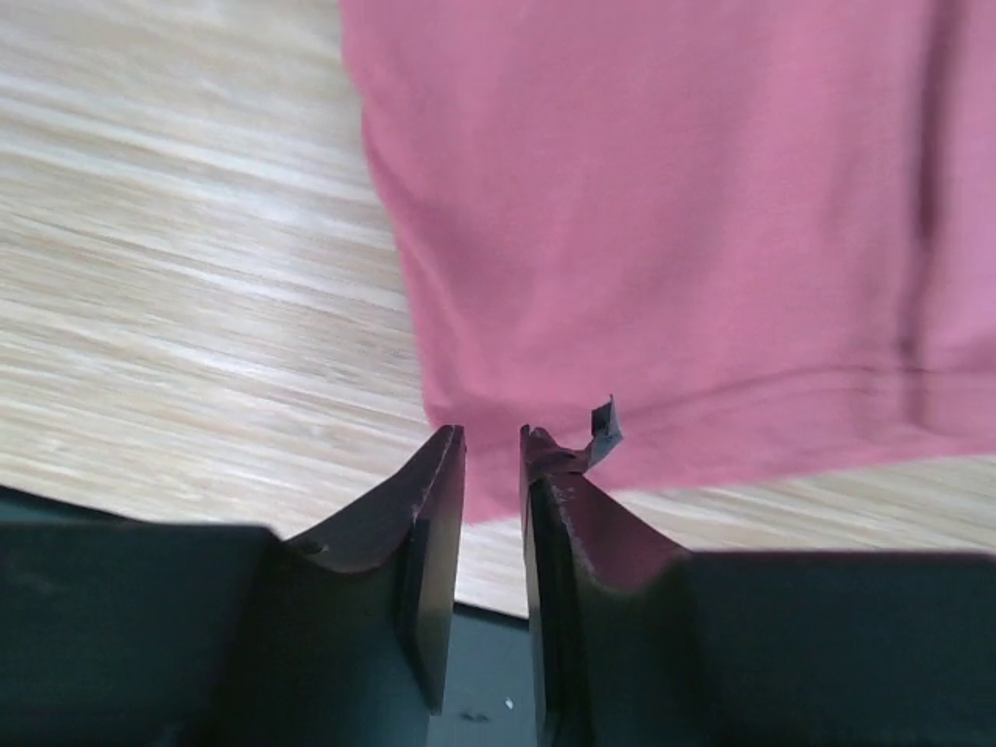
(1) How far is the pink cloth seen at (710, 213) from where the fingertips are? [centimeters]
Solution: 8.5 centimeters.
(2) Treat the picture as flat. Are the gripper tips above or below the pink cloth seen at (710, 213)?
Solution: Below.
